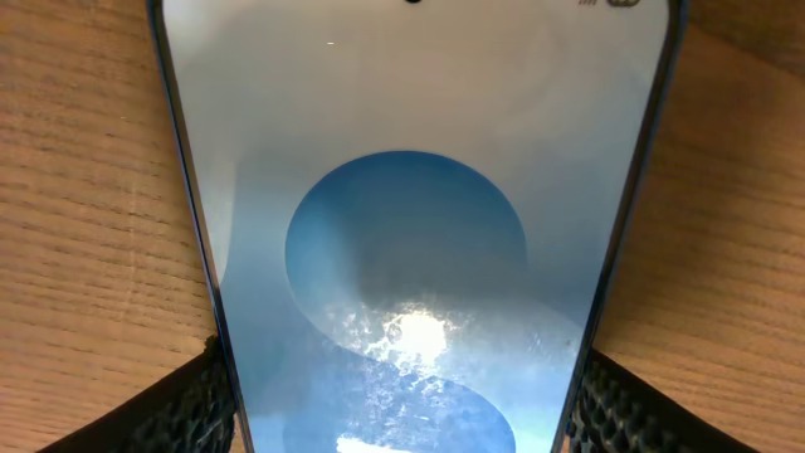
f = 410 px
In the wrist camera image, does the gripper need to move up or down to point straight at the phone? -> up
